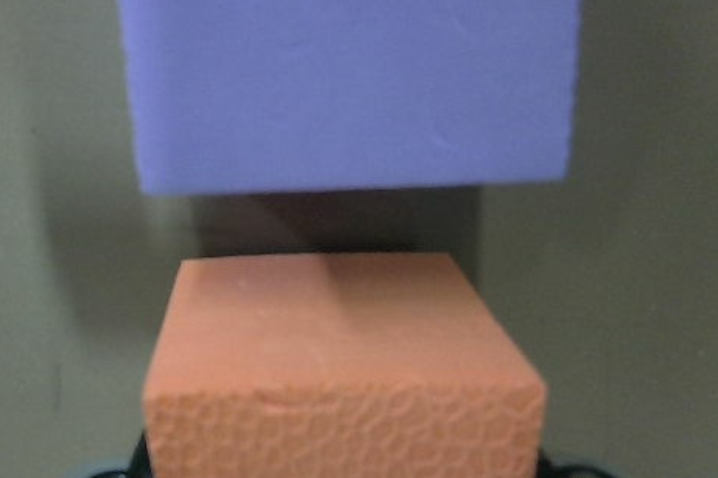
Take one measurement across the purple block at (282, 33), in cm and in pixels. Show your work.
Actual size ~ 5.9 cm
Edge pixels: (124, 33), (577, 33)
Size in the image = 577 - 124 = 453 px
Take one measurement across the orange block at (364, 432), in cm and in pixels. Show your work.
Actual size ~ 5.8 cm
Edge pixels: (148, 432), (538, 432)
Size in the image = 538 - 148 = 390 px
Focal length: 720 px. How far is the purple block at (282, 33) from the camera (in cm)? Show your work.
Distance = focal length * actual size / size in the image = 720 * 5.9 / 453 = 9.4 cm
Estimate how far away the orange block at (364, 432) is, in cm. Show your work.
Distance = focal length * actual size / size in the image = 720 * 5.8 / 390 = 10.7 cm
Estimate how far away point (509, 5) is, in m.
0.09
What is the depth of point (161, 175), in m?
0.10
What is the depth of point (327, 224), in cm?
16.6
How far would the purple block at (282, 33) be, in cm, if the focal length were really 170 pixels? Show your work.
Distance = focal length * actual size / size in the image = 170 * 5.9 / 453 = 2.2 cm
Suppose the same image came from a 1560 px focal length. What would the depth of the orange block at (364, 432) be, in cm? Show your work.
Distance = focal length * actual size / size in the image = 1560 * 5.8 / 390 = 23.2 cm
